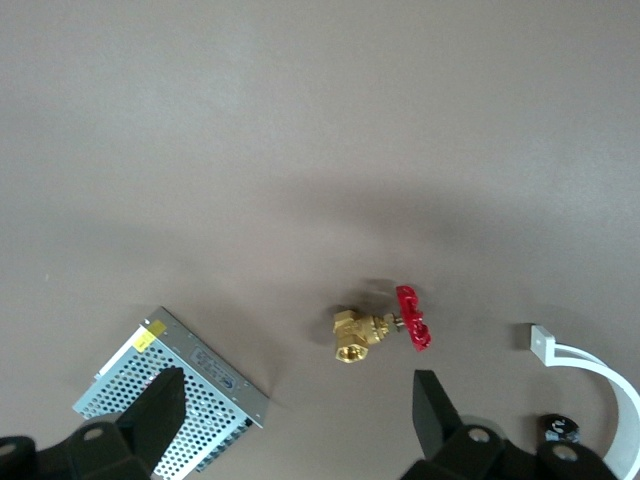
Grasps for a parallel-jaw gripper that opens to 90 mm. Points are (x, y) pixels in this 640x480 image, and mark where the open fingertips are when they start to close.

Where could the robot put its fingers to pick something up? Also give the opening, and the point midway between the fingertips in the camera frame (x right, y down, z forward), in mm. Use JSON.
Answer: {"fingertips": [[386, 318], [431, 303]], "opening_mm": 39, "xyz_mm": [70, 54, 315]}

